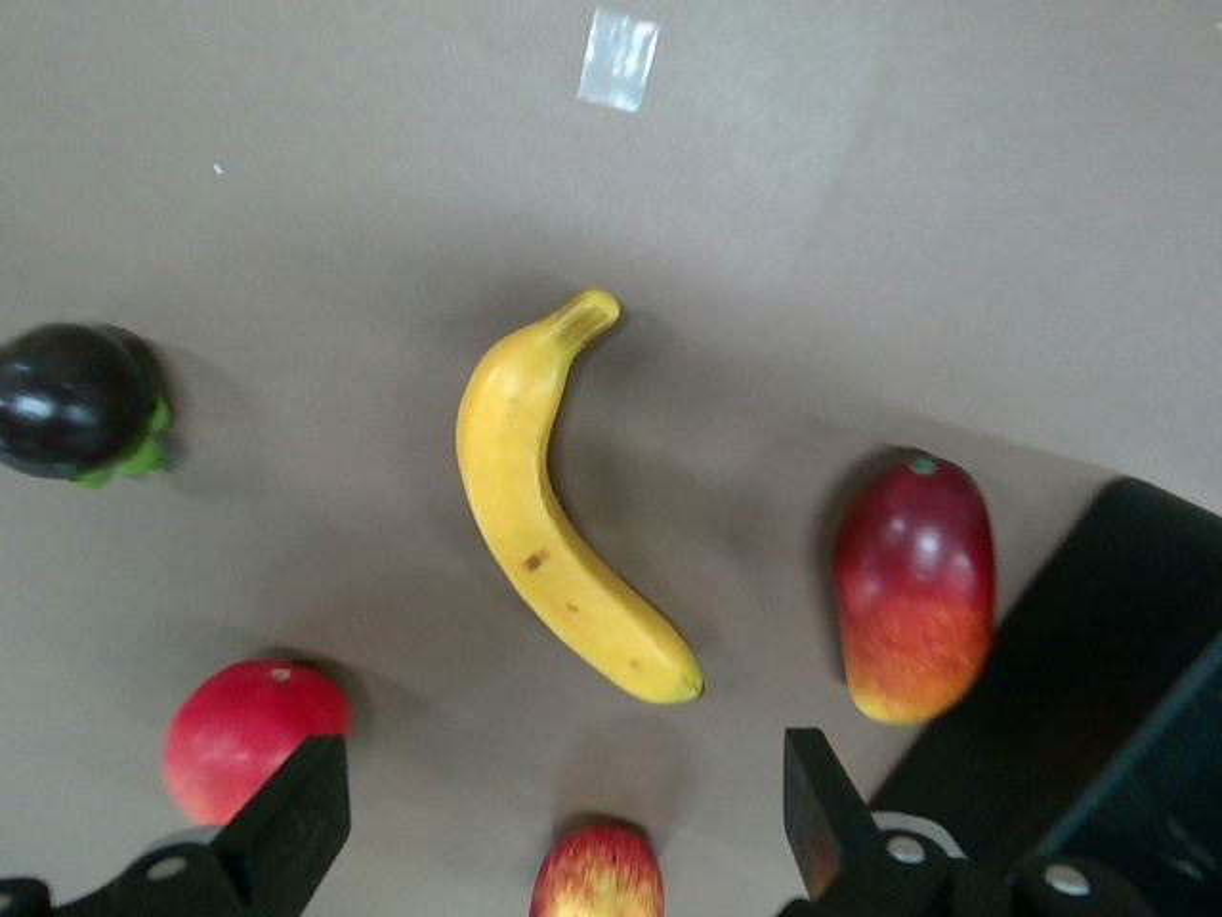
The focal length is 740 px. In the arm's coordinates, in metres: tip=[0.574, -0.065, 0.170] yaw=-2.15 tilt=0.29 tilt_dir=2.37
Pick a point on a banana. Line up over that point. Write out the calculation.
Banana: at (552, 509)
Going straight down, the gripper lands at: (615, 464)
Offset right in the picture ≈ -0.025 m
Offset up in the picture ≈ -0.011 m
Picture right, in the arm's axes = (cos(yaw), sin(yaw)) = (cos(-2.15), sin(-2.15)) = (-0.547, -0.837)
Picture up, in the arm's axes = (-sin(yaw), cos(yaw)) = (0.837, -0.547)
Move = offset right × picture right + offset up × picture up = -0.025 × (-0.547, -0.837) + (-0.011) × (0.837, -0.547) = (0.004, 0.027) m
Target = tip + move = (0.574, -0.065) + (0.004, 0.027) = (0.578, -0.038) m
Length of the move = √(0.004² + 0.027²) = 0.027 m
Lined up before the move (within 0.02 m)? 0.027 ≥ 0.02, so no
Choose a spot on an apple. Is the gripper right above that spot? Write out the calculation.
Apple: at (598, 872)
Going straight down, the gripper lands at: (615, 464)
Offset right in the picture ≈ -0.009 m
Offset up in the picture ≈ -0.197 m
Picture right, in the arm's axes = (cos(yaw), sin(yaw)) = (cos(-2.15), sin(-2.15)) = (-0.547, -0.837)
Picture up, in the arm's axes = (-sin(yaw), cos(yaw)) = (0.837, -0.547)
Move = offset right × picture right + offset up × picture up = -0.009 × (-0.547, -0.837) + (-0.197) × (0.837, -0.547) = (-0.160, 0.115) m
Target = tip + move = (0.574, -0.065) + (-0.160, 0.115) = (0.414, 0.050) m
Length of the move = √((-0.160)² + 0.115²) = 0.197 m
Lined up (within 0.02 m)? 0.197 ≥ 0.02, so no
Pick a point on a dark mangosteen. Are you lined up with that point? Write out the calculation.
Dark mangosteen: at (79, 396)
Going straight down, the gripper lands at: (615, 464)
Offset right in the picture ≈ -0.201 m
Offset up in the picture ≈ 0.044 m
Picture right, in the arm's axes = (cos(yaw), sin(yaw)) = (cos(-2.15), sin(-2.15)) = (-0.547, -0.837)
Picture up, in the arm's axes = (-sin(yaw), cos(yaw)) = (0.837, -0.547)
Move = offset right × picture right + offset up × picture up = -0.201 × (-0.547, -0.837) + 0.044 × (0.837, -0.547) = (0.147, 0.144) m
Target = tip + move = (0.574, -0.065) + (0.147, 0.144) = (0.721, 0.079) m
Length of the move = √(0.147² + 0.144²) = 0.206 m
Lined up (within 0.02 m)? 0.206 ≥ 0.02, so no
